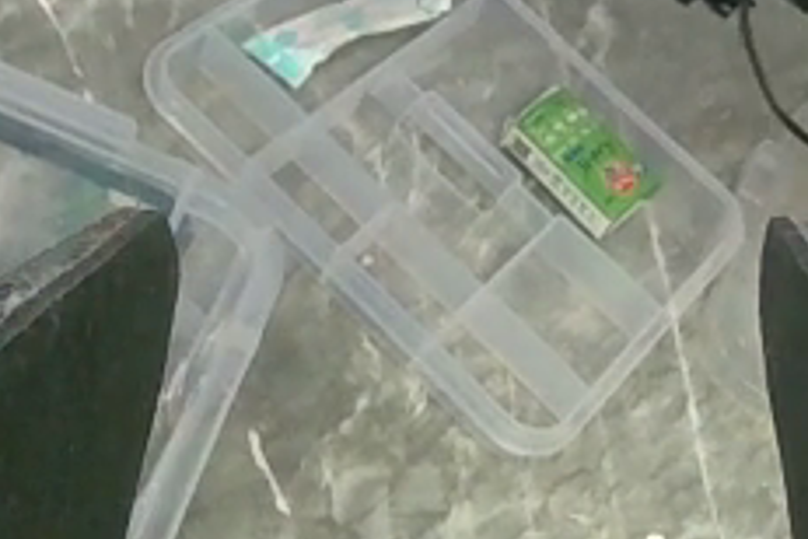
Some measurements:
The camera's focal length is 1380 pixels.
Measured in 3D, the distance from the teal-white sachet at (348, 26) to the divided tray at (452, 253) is 10.9 centimetres.
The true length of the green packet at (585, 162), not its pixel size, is 6.3 centimetres.
